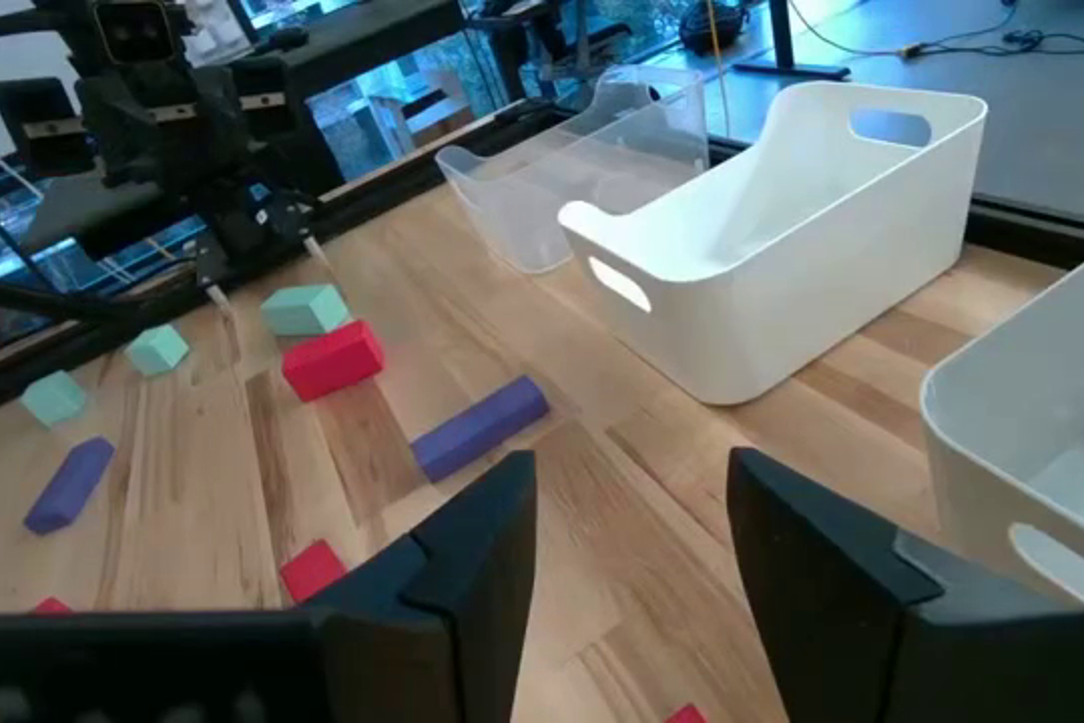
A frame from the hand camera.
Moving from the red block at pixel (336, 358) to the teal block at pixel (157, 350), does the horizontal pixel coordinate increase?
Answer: no
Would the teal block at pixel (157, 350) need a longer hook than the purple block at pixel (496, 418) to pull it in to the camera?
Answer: yes
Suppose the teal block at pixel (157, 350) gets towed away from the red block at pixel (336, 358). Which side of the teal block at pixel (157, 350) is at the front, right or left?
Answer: left
